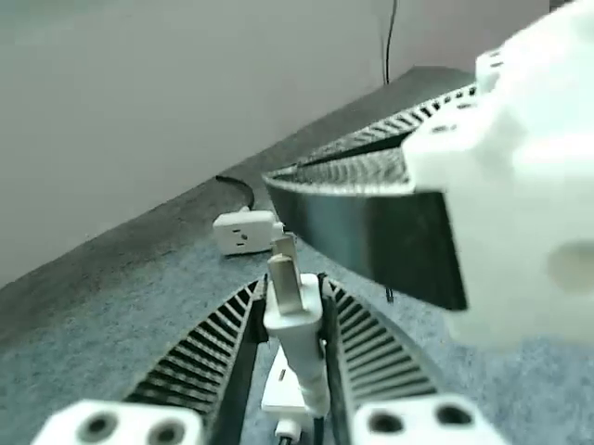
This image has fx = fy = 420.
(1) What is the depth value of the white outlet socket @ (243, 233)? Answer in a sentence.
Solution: The distance from the camera to the white outlet socket @ (243, 233) is 13.7in.
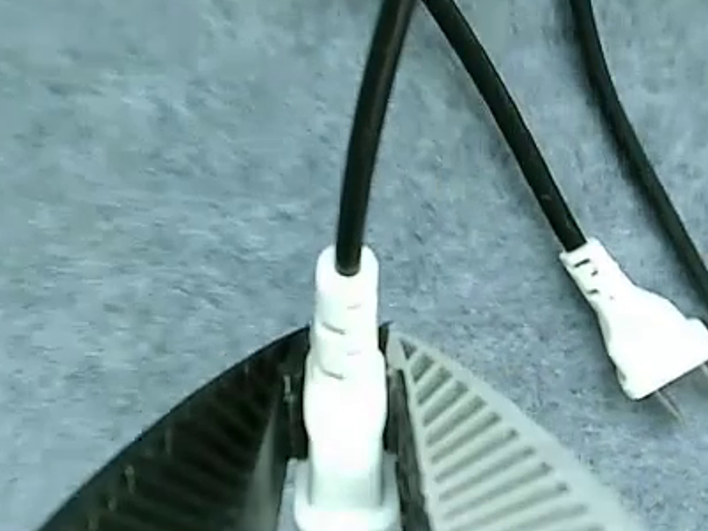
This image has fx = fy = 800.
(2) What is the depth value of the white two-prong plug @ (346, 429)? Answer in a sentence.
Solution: The distance from the camera to the white two-prong plug @ (346, 429) is 4.7in.
